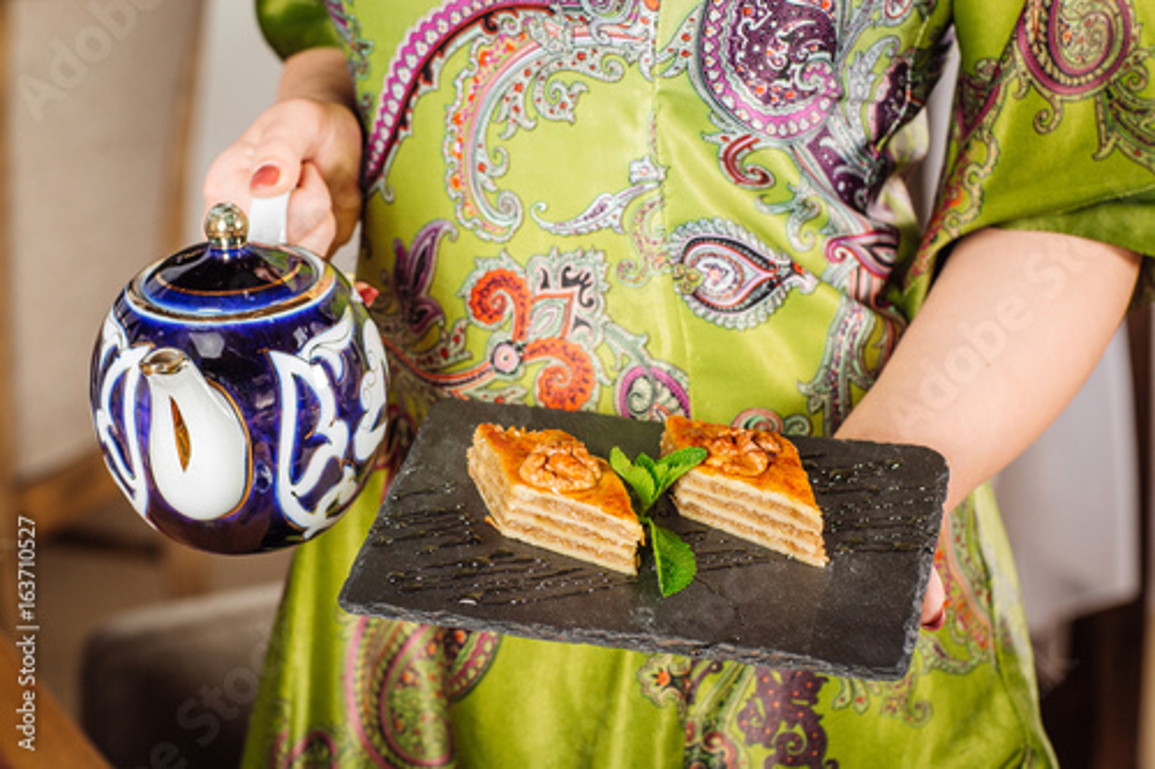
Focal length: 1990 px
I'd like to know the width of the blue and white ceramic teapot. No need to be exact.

Roughly 6 inches.

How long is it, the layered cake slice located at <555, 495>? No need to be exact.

Roughly 4 inches.

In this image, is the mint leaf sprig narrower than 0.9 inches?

No.

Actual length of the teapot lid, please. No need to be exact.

Roughly 4 inches.

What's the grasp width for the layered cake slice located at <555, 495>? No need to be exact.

Roughly 2 inches.

